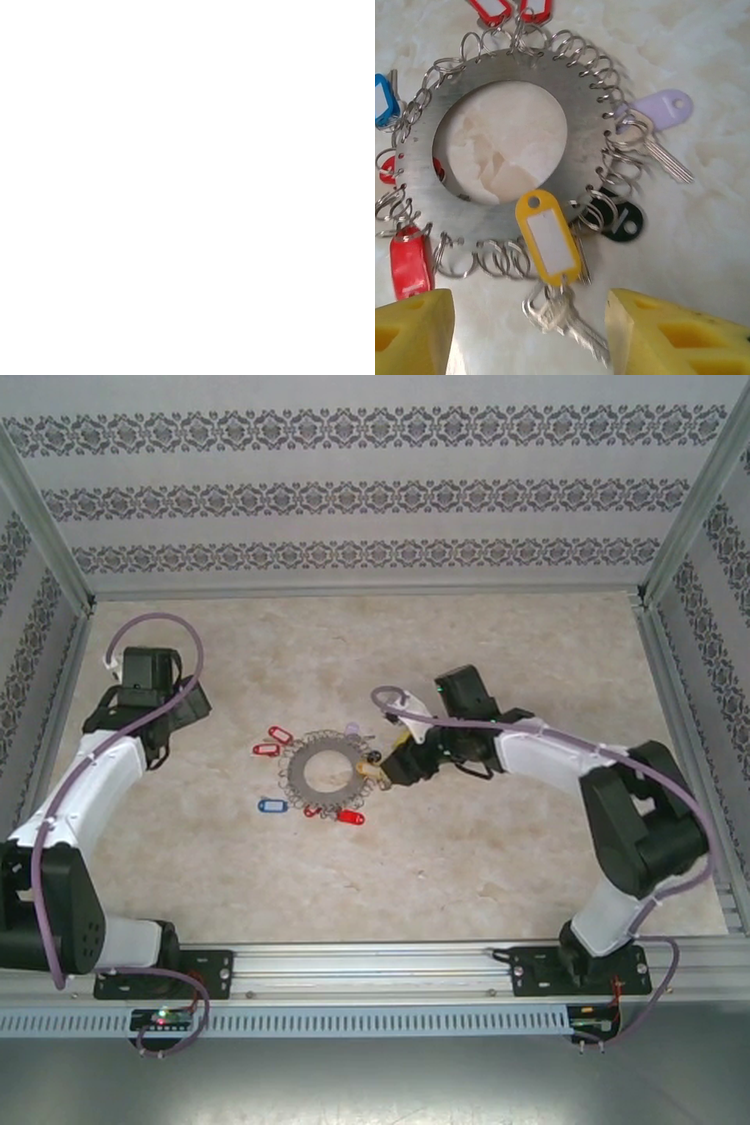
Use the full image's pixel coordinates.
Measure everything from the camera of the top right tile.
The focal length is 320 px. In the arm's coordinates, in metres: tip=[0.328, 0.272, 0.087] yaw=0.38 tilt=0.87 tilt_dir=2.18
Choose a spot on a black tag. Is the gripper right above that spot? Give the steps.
Black tag: pixel (622, 222)
Going straight down, the gripper lands at: (567, 308)
Error right in the image ≈ 0.032 m
Error up in the image ≈ 0.041 m
Image right, in the arm's axes = (cos(yaw), sin(yaw)) = (cos(0.38), sin(0.38)) = (0.929, 0.371)
Image up, in the arm's axes = (-sin(yaw), cos(yaw)) = (-0.371, 0.929)
Move = error right × image right + error up × image up = 0.032 × (0.929, 0.371) + 0.041 × (-0.371, 0.929) = (0.015, 0.050) m
New position = tip + move = (0.328, 0.272) + (0.015, 0.050) = (0.343, 0.322) m
Distance to move = √(0.015² + 0.050²) = 0.052 m
Lined up (within 0.02 m)? 0.052 ≥ 0.02, so no
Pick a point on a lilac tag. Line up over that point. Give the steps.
Lilac tag: pixel (662, 109)
Going straight down, the gripper lands at: (567, 308)
Error right in the image ≈ 0.062 m
Error up in the image ≈ 0.106 m
Image right, in the arm's axes = (cos(yaw), sin(yaw)) = (cos(0.38), sin(0.38)) = (0.929, 0.371)
Image up, in the arm's axes = (-sin(yaw), cos(yaw)) = (-0.371, 0.929)
Move = error right × image right + error up × image up = 0.062 × (0.929, 0.371) + 0.106 × (-0.371, 0.929) = (0.018, 0.121) m
New position = tip + move = (0.328, 0.272) + (0.018, 0.121) = (0.346, 0.393) m
Distance to move = √(0.018² + 0.121²) = 0.122 m
Lined up before the move (within 0.02 m)? 0.122 ≥ 0.02, so no
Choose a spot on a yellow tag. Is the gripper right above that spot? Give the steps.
Yellow tag: pixel (546, 234)
Going straight down, the gripper lands at: (567, 308)
Error right in the image ≈ -0.006 m
Error up in the image ≈ 0.034 m
Image right, in the arm's axes = (cos(yaw), sin(yaw)) = (cos(0.38), sin(0.38)) = (0.929, 0.371)
Image up, in the arm's axes = (-sin(yaw), cos(yaw)) = (-0.371, 0.929)
Move = error right × image right + error up × image up = -0.006 × (0.929, 0.371) + 0.034 × (-0.371, 0.929) = (-0.018, 0.029) m
New position = tip + move = (0.328, 0.272) + (-0.018, 0.029) = (0.310, 0.301) m
Distance to move = √((-0.018)² + 0.029²) = 0.034 m
Lined up (within 0.02 m)? 0.034 ≥ 0.02, so no
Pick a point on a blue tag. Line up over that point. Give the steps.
Blue tag: pixel (379, 98)
Going straight down, the gripper lands at: (567, 308)
Error right in the image ≈ -0.133 m
Error up in the image ≈ 0.149 m
Image right, in the arm's axes = (cos(yaw), sin(yaw)) = (cos(0.38), sin(0.38)) = (0.929, 0.371)
Image up, in the arm's axes = (-sin(yaw), cos(yaw)) = (-0.371, 0.929)
Move = error right × image right + error up × image up = -0.133 × (0.929, 0.371) + 0.149 × (-0.371, 0.929) = (-0.179, 0.089) m
New position = tip + move = (0.328, 0.272) + (-0.179, 0.089) = (0.149, 0.361) m
Distance to move = √((-0.179)² + 0.089²) = 0.200 m
Lined up before the move (within 0.02 m)? 0.200 ≥ 0.02, so no
